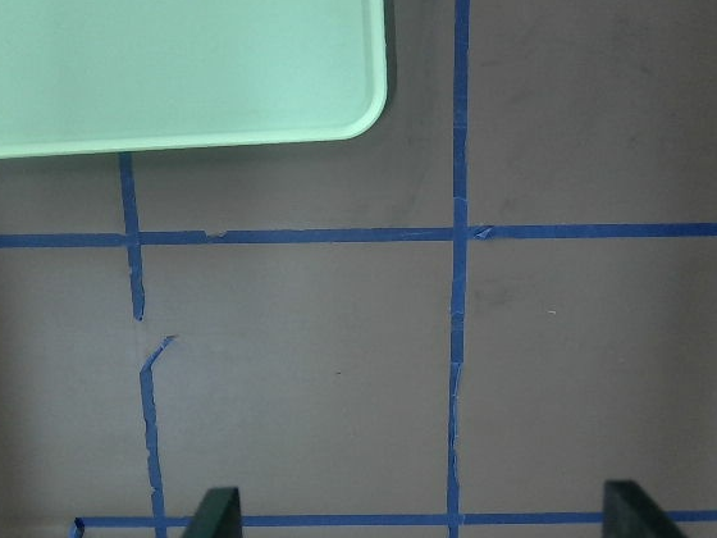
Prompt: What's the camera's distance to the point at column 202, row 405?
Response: 46.9 centimetres.

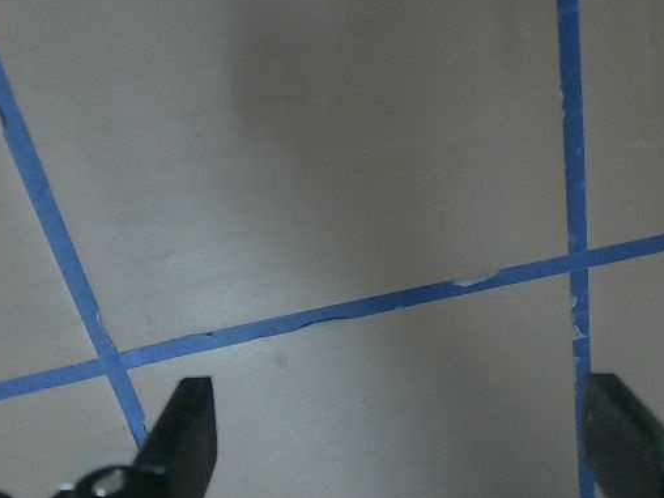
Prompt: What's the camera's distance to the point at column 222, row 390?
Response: 31.8 centimetres.

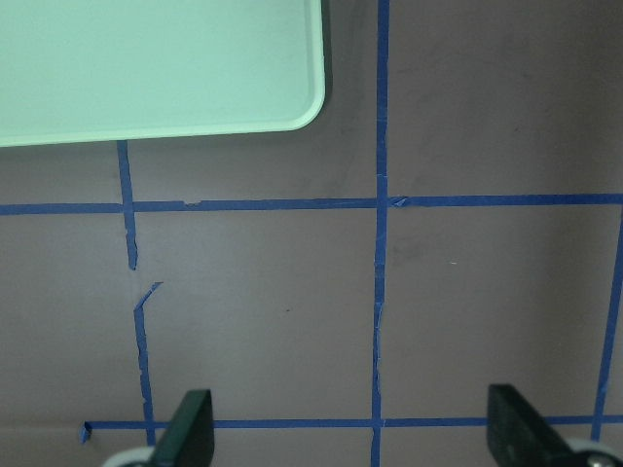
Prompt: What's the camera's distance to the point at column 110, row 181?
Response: 42.5 centimetres.

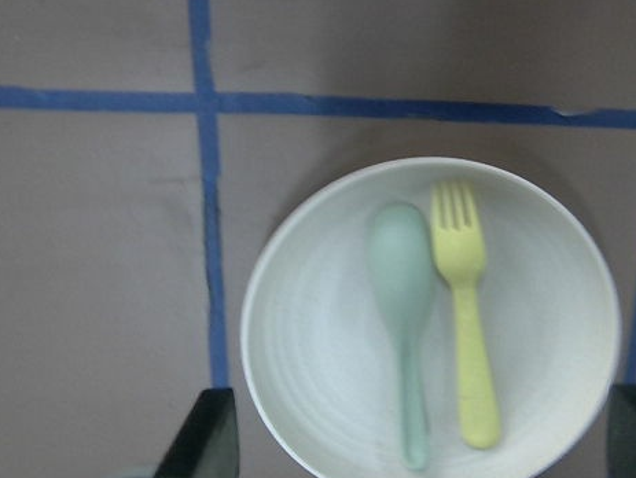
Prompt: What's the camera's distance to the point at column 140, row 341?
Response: 36.7 centimetres.

